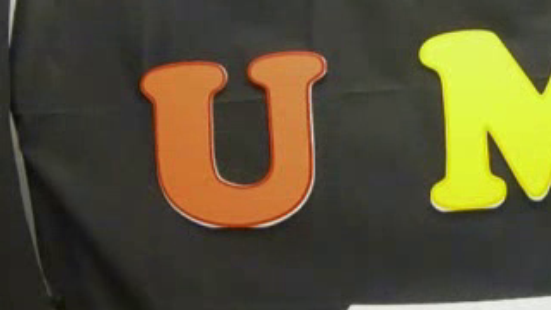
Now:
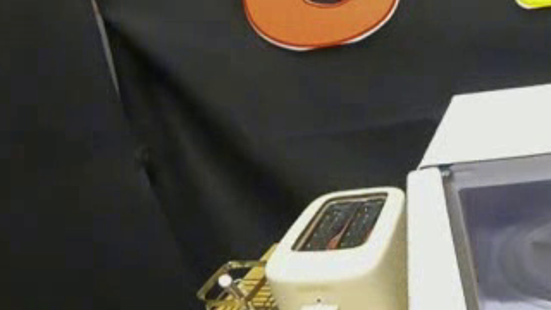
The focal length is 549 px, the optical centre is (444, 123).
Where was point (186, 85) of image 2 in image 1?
[95, 239]
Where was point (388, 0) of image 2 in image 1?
[300, 189]
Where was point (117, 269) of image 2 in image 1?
out of view
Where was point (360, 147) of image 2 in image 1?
out of view
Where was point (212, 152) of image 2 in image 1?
[117, 307]
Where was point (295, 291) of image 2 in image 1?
out of view
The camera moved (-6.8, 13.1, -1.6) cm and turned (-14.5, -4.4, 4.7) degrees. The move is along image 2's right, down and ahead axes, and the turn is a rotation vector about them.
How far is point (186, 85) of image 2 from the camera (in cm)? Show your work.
Match in image 1: (95, 239)
Lens distortion: too large to triangulate
Depth by eye: about 85.2 cm
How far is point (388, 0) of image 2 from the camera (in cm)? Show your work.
Match in image 1: (300, 189)
Lens distortion: too large to triangulate
Depth by eye: about 82.7 cm
